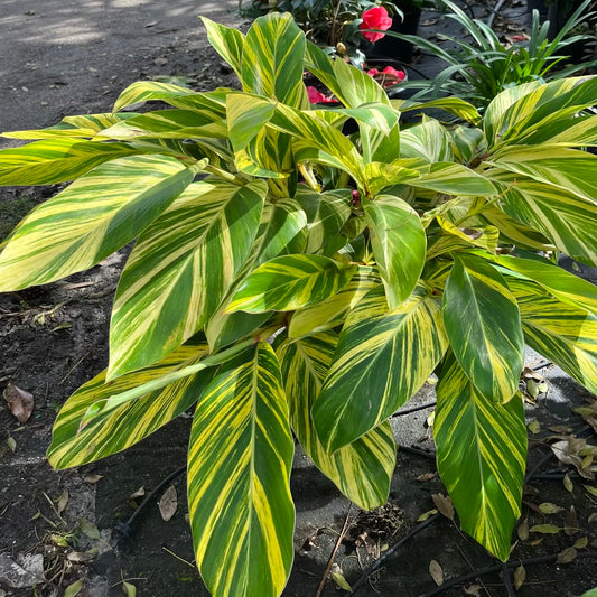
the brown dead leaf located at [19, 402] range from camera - 1.5 m.
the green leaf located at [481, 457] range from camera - 1.2 m.
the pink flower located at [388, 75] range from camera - 2.0 m.
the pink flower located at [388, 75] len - 0.1 m.
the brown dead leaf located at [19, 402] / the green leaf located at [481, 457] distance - 0.8 m.
